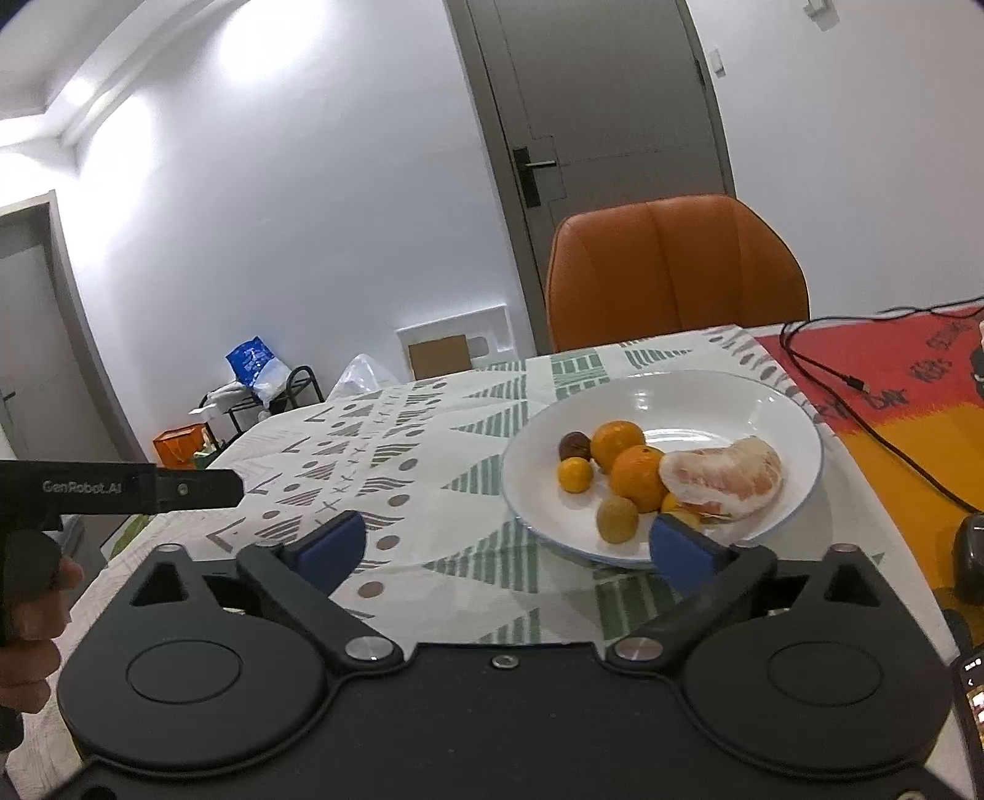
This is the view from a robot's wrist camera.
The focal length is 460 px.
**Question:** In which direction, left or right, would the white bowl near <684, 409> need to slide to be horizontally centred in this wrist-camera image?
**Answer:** left

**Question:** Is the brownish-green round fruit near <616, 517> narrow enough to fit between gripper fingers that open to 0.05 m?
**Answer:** yes

